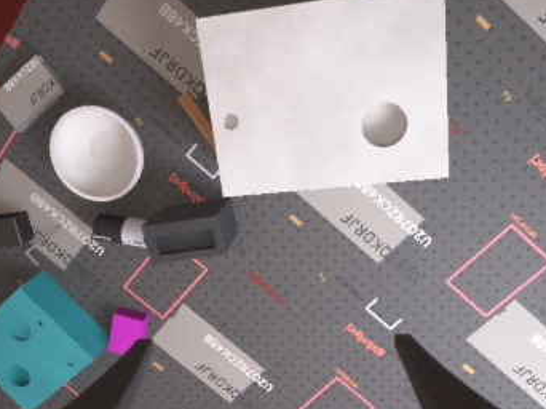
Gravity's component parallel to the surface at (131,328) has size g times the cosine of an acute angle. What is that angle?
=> 88 deg
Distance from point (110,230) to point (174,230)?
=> 8 centimeters
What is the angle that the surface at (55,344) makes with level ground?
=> 0 deg
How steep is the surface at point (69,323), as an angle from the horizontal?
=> 89 deg
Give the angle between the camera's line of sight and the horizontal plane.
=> 72 deg
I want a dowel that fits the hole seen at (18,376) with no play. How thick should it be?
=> 3 centimeters
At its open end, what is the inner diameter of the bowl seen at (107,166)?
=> 8 centimeters
